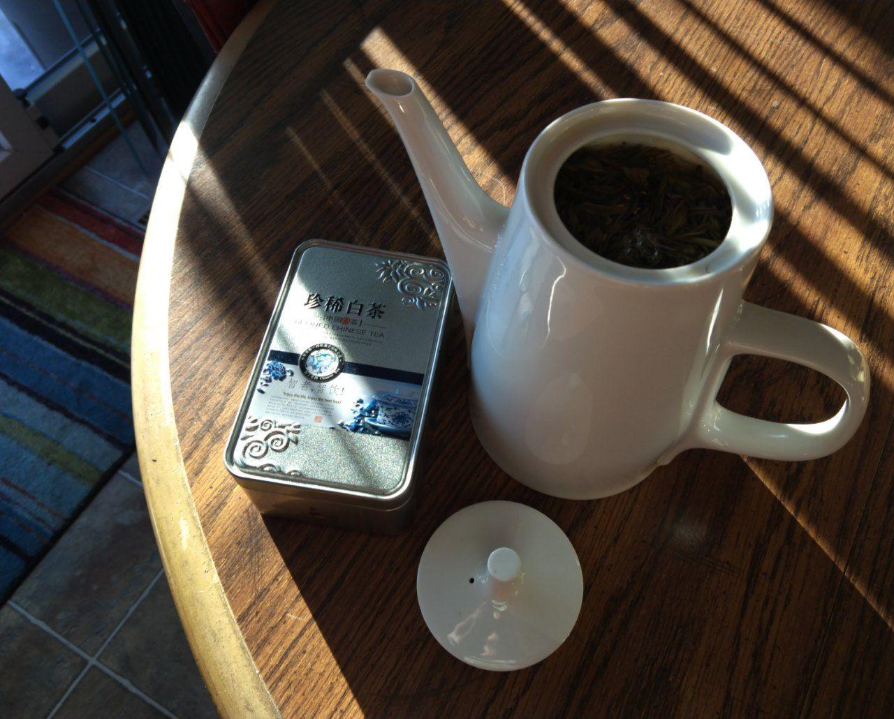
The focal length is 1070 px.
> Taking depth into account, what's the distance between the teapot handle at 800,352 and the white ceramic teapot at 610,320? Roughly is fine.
84 mm
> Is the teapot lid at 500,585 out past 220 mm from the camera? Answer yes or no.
yes
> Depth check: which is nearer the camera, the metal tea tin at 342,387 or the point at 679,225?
the point at 679,225
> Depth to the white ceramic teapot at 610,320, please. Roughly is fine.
383 mm
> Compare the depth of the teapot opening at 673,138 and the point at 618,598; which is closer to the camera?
the teapot opening at 673,138
